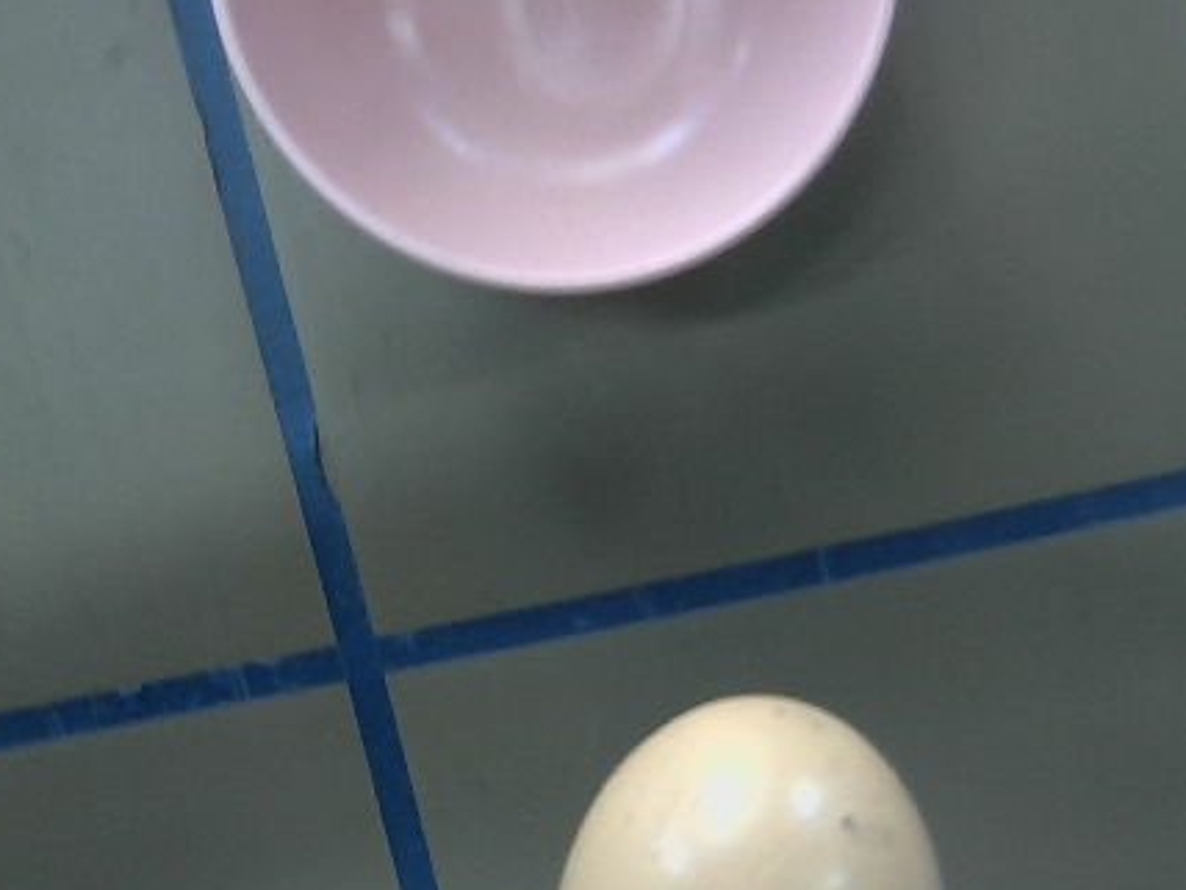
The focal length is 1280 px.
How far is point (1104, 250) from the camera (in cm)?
31.0
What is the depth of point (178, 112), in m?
0.304
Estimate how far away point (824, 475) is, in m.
0.320
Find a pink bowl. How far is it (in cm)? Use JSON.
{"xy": [558, 73], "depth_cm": 29.6}
